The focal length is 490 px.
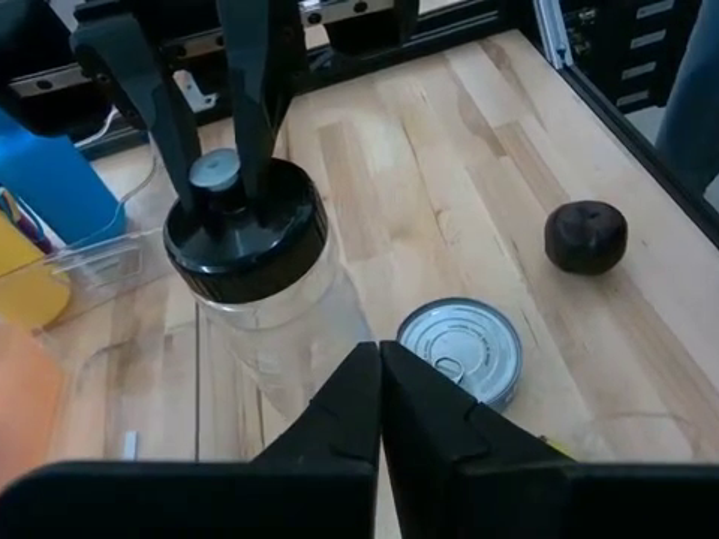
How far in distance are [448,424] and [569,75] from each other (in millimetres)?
565

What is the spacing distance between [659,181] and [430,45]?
33.0 cm

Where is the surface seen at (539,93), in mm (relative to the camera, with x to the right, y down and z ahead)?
(192, -188, 528)

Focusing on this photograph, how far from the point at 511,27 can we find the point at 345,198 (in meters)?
0.335

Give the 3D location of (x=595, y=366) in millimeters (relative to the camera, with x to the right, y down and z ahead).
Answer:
(160, 66, 336)

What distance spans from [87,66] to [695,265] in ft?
1.329

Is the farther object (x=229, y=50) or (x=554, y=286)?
(x=554, y=286)

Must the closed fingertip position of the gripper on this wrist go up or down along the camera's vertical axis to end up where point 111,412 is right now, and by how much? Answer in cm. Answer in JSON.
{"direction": "down", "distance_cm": 9.8}

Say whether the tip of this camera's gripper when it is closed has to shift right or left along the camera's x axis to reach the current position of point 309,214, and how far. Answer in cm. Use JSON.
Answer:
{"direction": "left", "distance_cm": 2.4}

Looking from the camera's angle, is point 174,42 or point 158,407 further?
point 158,407

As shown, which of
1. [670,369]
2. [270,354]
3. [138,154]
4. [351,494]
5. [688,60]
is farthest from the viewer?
[688,60]

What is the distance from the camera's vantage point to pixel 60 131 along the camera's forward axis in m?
0.227

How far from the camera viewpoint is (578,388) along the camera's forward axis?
32.9cm

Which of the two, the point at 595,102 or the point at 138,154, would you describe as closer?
the point at 595,102

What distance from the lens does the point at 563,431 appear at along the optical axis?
314mm

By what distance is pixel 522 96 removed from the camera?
1.744 ft

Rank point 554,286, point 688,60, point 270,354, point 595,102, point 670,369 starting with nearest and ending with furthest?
1. point 270,354
2. point 670,369
3. point 554,286
4. point 595,102
5. point 688,60

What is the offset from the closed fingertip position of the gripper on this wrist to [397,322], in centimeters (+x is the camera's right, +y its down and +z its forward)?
(2.5, 2.2, 27.9)

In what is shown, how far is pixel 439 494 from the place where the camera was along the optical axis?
65 mm

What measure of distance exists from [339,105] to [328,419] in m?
0.569

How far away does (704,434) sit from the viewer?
0.298 metres

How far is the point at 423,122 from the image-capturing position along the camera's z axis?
1.771 feet

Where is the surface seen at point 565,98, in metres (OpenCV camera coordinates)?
(0.213, -0.178, 0.514)

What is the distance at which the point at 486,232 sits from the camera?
0.426 m

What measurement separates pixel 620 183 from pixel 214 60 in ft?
1.189

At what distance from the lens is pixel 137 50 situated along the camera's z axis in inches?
7.05

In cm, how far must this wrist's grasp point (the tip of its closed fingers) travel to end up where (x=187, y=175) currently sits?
11.3
